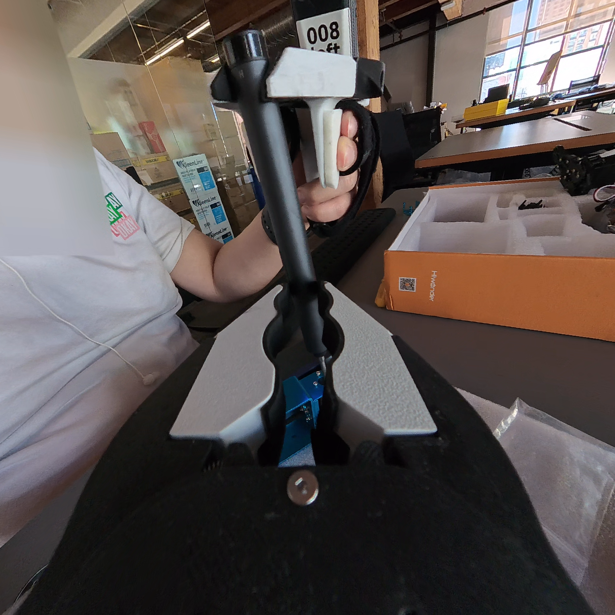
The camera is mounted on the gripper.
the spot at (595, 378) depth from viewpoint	21.7cm
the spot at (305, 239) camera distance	13.2cm
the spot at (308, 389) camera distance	19.5cm
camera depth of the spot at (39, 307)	25.4cm
